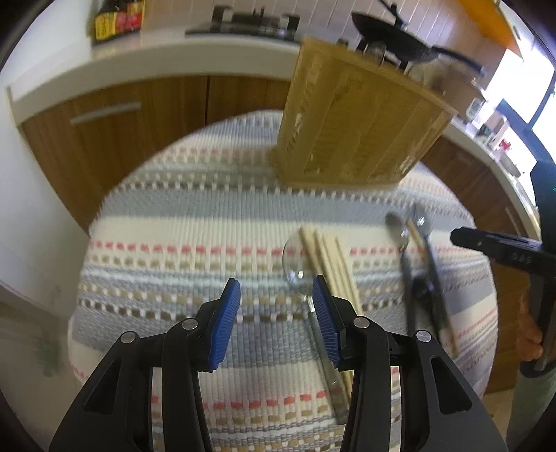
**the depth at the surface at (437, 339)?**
170 millimeters

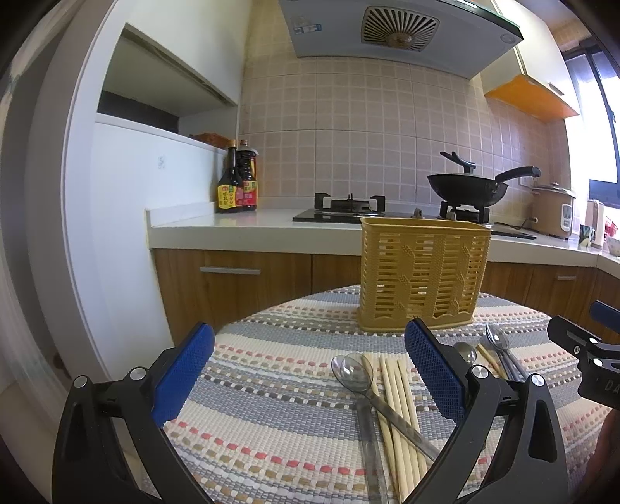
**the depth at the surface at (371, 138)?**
928 millimeters

